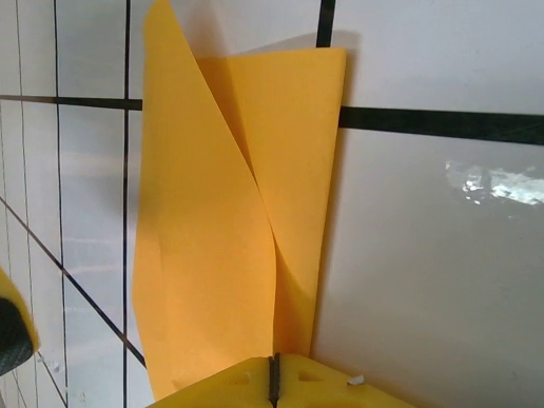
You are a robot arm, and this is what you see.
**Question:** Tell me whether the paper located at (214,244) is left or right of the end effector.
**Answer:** left

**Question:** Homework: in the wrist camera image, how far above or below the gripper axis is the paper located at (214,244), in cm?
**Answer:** 1.9 cm up

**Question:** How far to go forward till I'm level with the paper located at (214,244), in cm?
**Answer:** 2.8 cm

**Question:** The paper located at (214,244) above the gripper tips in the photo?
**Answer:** yes

